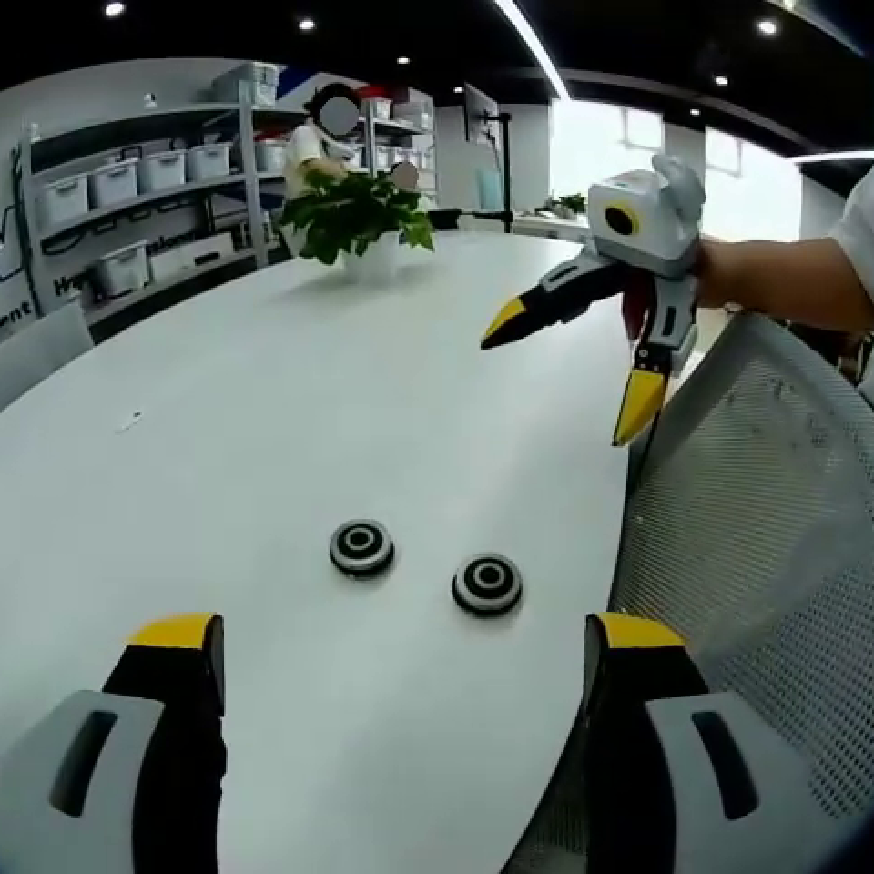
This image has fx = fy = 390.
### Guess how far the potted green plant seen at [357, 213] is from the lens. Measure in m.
Approx. 0.740 meters.

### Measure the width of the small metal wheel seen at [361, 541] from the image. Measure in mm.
Approx. 42 millimeters.

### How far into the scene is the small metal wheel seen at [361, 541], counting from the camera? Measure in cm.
Approx. 25.7 centimeters.

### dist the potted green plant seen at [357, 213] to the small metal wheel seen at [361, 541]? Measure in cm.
Approx. 75.9 centimeters.

